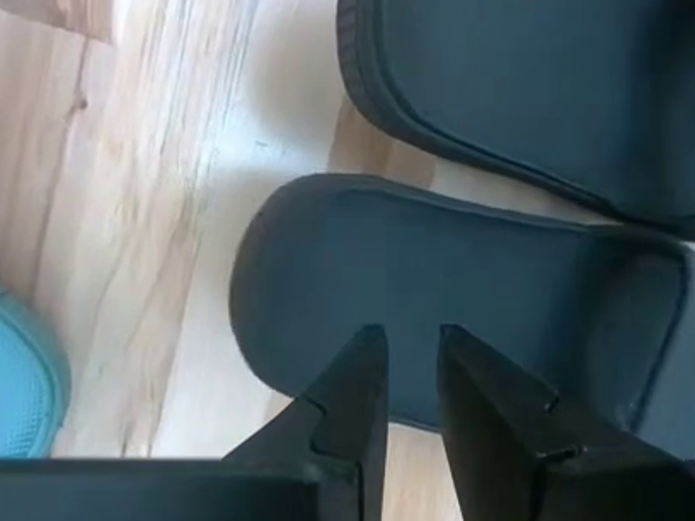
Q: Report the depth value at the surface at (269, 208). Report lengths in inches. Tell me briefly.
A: It's roughly 6.5 inches from the lens.
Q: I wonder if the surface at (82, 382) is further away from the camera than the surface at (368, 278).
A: yes
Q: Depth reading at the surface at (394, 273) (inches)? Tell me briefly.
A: It's roughly 6.9 inches from the lens.
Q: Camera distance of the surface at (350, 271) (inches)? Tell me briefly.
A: It's about 6.7 inches away.
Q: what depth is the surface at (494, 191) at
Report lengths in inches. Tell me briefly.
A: Roughly 8.2 inches from the viewpoint.
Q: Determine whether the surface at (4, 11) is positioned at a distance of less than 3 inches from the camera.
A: no
